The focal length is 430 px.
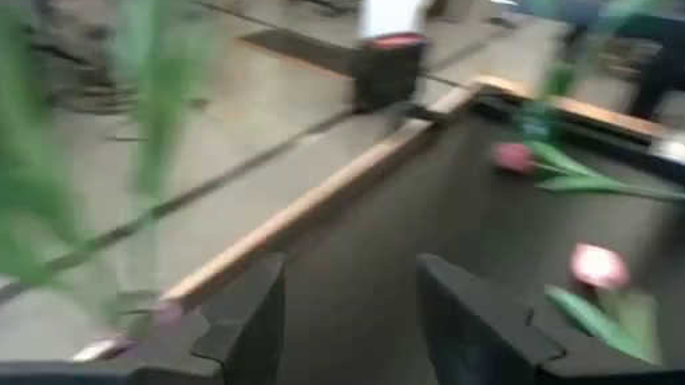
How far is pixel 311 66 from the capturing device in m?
3.082

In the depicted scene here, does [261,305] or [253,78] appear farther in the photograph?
[253,78]

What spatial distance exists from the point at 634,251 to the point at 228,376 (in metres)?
0.553

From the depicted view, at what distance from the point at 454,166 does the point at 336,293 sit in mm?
289

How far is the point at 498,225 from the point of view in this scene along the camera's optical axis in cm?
51.7

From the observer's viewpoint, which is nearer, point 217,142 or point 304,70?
point 217,142

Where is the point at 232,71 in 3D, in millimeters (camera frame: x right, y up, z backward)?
(-757, 826, -2916)

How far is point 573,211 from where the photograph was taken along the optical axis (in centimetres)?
54.7

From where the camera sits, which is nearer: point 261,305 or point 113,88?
point 261,305

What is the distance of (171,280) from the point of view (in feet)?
4.742

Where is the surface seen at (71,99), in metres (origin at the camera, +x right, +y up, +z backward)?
(-1.547, 0.531, -2.360)

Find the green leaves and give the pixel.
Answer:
(10, 179)

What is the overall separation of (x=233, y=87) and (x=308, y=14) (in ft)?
5.838

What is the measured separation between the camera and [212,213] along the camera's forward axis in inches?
68.44

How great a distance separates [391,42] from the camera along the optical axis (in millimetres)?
2432

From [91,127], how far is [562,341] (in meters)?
2.482

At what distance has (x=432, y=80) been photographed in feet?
9.750

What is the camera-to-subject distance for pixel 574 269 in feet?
1.531
